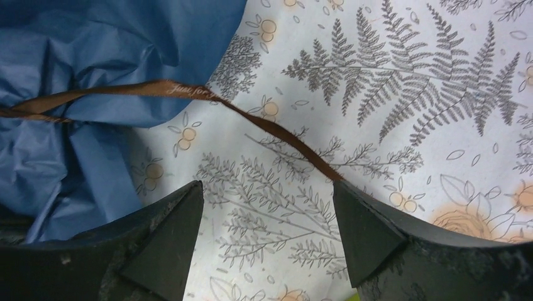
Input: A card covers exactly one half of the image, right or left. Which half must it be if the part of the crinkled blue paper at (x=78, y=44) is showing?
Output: right
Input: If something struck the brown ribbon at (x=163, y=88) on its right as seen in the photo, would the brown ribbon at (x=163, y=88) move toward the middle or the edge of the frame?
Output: the edge
